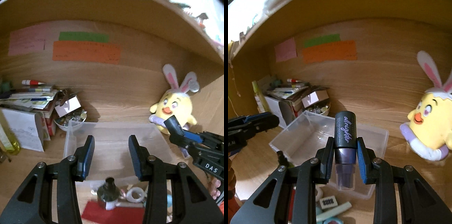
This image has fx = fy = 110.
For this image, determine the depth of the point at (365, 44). 0.258 metres.
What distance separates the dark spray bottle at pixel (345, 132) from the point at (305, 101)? 0.294 metres.
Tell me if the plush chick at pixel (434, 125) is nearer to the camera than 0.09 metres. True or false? False.
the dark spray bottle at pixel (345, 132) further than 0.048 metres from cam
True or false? True.
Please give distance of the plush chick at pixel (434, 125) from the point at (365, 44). 0.278 metres.
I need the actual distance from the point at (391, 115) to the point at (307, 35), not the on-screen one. 0.421 metres.
